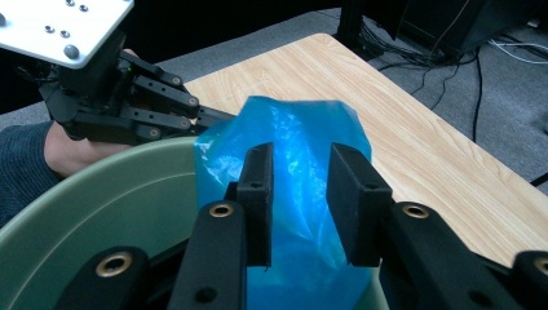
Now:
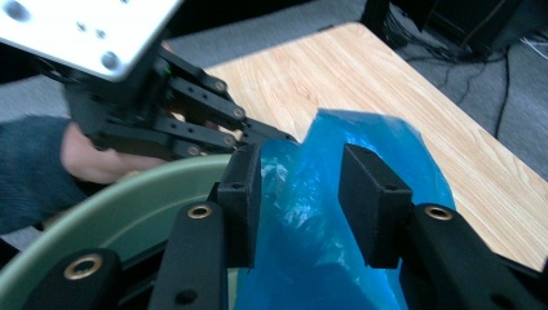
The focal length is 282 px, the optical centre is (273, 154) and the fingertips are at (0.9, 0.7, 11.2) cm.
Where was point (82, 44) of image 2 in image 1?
[49, 42]
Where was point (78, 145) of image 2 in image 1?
[57, 141]
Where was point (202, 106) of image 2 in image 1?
[161, 97]
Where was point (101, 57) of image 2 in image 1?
[64, 49]
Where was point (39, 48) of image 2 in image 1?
[15, 45]
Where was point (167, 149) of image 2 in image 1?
[131, 132]
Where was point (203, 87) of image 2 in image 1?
[162, 82]
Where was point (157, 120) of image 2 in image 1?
[122, 110]
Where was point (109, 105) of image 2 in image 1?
[80, 97]
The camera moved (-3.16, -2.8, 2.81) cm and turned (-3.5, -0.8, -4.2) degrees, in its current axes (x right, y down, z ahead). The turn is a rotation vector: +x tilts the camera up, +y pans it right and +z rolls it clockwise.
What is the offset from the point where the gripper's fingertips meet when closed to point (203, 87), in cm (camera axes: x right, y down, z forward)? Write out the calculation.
Same point in image 1: (162, 82)
Lens distortion: small
Without the rotation = (162, 82) rotated by (3.5, 0.8, 4.2) degrees = (171, 56)
Shift in x = 171 - 203 = -32 px
Pixels from centre = 171 - 273 = -102 px
Depth = (focal length × move right - pixels from centre × move ahead) / shift = (282 × (-3.16) - (-102) × 2.81) / (-32) = (-891.12 - (-286.62)) / (-32) = -604.5 / (-32) = 18.9 cm
Right of the camera = (x - centre x) × depth / focal length = (203 - 273) × 18.9 / 282 = -4.7 cm
Down from the camera = (y - centre y) × depth / focal length = (87 - 154) × 18.9 / 282 = -4.5 cm
From the fingertips = (right, down, depth) - fingertips = (-4.7, -4.5, 18.9) - (0.9, 0.7, 11.2) = (-5.6, -5.2, 7.7) cm
Between the fingers? no
